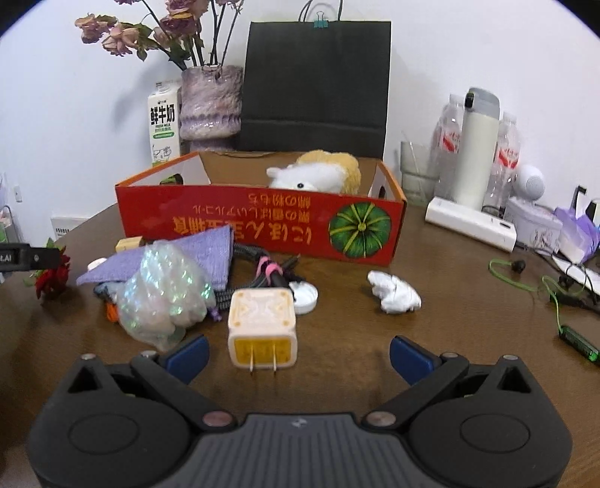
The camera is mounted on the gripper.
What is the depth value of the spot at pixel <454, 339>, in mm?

193 millimeters

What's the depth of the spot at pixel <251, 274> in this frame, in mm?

257 millimeters

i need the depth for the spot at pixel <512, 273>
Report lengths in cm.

28.3 centimeters

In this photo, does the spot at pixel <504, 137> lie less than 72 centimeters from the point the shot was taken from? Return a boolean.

true

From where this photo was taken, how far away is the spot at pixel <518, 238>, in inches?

13.6 inches

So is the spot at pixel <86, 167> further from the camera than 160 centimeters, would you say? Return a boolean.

false

